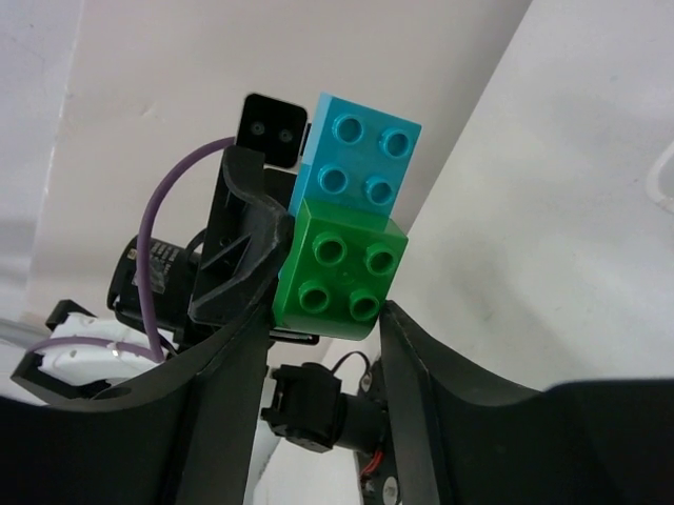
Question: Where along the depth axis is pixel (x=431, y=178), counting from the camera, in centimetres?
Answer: 71.4 centimetres

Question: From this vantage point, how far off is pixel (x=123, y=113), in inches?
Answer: 23.7 inches

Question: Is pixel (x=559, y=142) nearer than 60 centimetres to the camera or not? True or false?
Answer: true

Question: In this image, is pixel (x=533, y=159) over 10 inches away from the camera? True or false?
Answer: true

